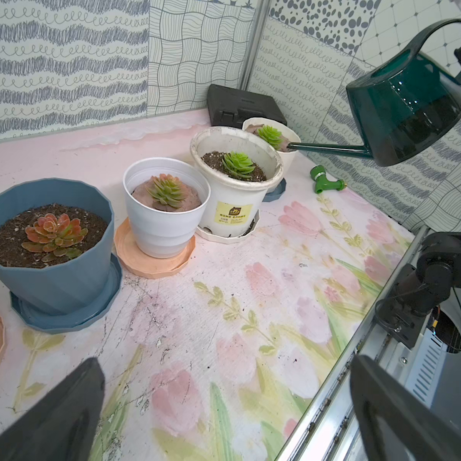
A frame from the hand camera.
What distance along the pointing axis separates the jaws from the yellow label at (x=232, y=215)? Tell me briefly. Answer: Looks like 14.0 in.
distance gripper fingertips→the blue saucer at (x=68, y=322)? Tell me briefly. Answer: Around 12.8 in to the blue saucer at (x=68, y=322).
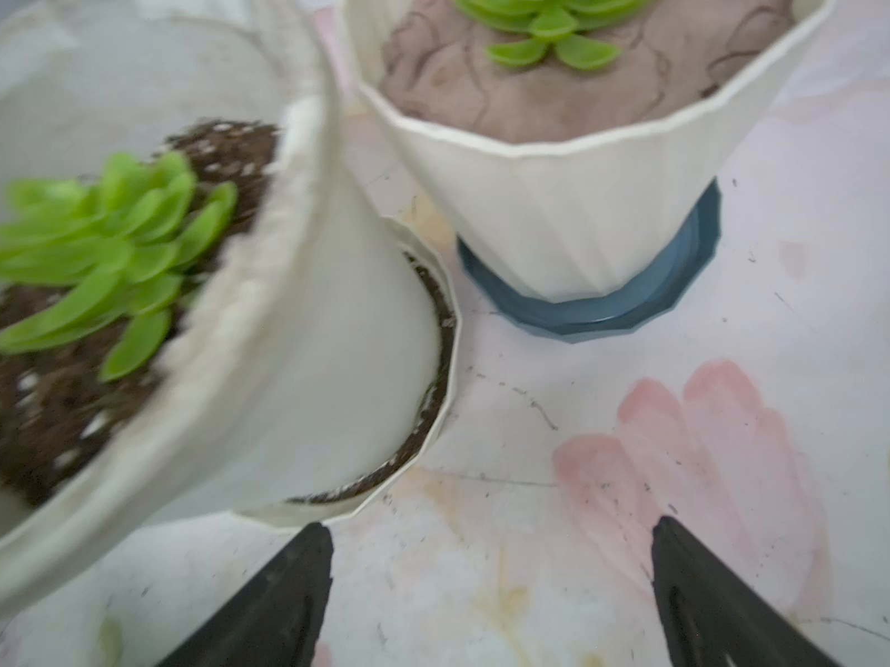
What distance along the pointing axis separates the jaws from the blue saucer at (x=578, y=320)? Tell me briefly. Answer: Looks like 4.3 in.
